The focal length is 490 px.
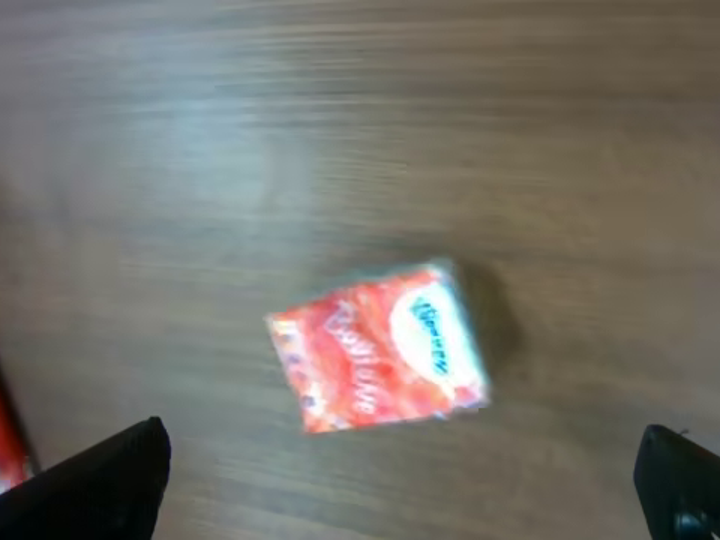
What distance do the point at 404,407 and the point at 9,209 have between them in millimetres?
230

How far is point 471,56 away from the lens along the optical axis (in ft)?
0.598

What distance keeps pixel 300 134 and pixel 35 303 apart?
173 mm

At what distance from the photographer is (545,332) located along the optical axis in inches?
7.32

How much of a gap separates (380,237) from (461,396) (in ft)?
0.238

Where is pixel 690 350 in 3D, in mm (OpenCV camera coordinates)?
(123, 30, 170)

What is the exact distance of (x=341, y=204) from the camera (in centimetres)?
20.7

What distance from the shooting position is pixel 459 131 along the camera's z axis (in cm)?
18.7

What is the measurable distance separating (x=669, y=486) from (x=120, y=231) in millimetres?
243

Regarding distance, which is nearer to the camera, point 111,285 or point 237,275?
point 237,275

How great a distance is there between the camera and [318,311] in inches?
7.16

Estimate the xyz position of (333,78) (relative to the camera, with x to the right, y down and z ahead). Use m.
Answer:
(-0.010, -0.079, 0.201)

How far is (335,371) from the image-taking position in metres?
0.183

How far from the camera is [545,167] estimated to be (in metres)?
0.179

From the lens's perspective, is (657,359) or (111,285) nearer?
(657,359)

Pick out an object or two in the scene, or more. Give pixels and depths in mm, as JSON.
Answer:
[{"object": "packet", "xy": [377, 348], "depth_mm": 176}]

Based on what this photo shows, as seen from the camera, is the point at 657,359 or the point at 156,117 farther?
the point at 156,117

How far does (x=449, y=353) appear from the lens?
167 millimetres
